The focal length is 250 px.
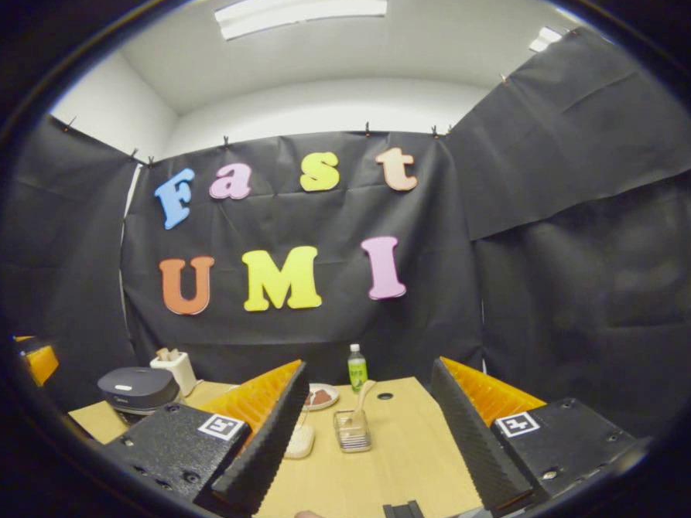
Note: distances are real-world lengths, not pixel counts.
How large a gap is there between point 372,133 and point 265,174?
0.670m

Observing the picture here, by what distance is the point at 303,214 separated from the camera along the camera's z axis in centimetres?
118.0

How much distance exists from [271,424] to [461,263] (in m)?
1.203

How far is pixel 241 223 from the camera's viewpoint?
3.784ft

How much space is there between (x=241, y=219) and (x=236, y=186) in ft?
0.717

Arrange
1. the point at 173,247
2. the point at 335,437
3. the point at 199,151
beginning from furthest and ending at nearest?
the point at 199,151, the point at 173,247, the point at 335,437

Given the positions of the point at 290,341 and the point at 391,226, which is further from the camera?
the point at 391,226

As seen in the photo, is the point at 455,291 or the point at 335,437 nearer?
the point at 335,437

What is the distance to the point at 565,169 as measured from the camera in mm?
541

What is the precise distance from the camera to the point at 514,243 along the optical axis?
850mm

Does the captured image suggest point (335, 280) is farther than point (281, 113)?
No

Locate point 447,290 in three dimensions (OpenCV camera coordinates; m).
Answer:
(0.486, 0.169, 1.107)

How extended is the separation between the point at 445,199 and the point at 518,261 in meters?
0.550

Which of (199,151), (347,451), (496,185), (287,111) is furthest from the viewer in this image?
(287,111)

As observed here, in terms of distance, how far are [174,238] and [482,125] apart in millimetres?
1712

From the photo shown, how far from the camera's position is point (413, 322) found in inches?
43.24

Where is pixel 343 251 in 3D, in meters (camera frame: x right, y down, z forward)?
(-0.011, -0.039, 1.153)

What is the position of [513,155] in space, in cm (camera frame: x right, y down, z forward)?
(69.1, -50.7, 78.4)

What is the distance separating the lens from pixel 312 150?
123.9 cm

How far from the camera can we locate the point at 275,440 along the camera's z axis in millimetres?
75

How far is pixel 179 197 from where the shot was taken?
113.0cm

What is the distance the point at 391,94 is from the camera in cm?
147.9

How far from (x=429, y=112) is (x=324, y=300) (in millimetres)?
1642
